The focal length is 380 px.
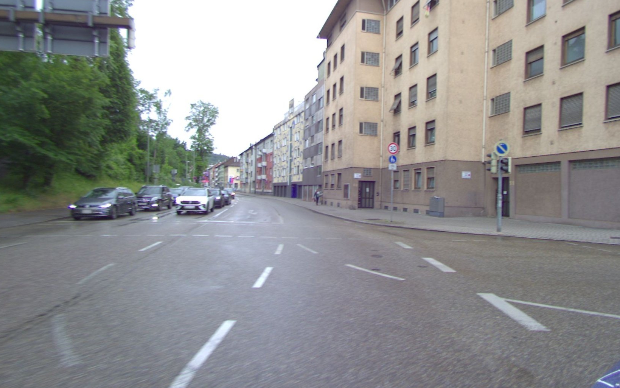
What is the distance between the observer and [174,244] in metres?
9.26

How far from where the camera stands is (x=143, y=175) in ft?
163

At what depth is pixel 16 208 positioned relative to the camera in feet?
60.3

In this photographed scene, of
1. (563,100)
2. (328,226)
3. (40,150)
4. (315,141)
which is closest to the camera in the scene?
(328,226)

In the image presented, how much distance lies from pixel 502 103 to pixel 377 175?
39.0ft

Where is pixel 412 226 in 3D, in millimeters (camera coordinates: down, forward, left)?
(1422, 16978, -4632)

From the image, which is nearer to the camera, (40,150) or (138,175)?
(40,150)

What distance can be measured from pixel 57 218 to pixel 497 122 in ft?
77.7

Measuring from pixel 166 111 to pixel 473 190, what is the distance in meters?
52.9

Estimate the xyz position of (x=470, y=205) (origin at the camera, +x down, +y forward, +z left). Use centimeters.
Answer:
(69, 2291, -975)

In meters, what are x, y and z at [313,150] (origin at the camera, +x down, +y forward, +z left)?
(-5.44, 48.70, -0.42)

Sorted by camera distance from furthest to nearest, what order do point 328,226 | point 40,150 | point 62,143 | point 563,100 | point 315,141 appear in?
point 315,141, point 62,143, point 40,150, point 563,100, point 328,226

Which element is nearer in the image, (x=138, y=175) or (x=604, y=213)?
(x=604, y=213)

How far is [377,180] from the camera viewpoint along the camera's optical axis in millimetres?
31755

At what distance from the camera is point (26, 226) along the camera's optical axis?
43.7 ft

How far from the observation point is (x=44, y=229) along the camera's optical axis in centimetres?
1229

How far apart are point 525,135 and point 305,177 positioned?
34.2 m

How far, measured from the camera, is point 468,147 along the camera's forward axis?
22.9 metres

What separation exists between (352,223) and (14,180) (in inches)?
821

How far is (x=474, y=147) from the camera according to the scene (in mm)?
22890

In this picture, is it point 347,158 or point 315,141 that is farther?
point 315,141

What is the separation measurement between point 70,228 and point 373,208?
21.8 meters

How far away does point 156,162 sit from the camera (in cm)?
5243
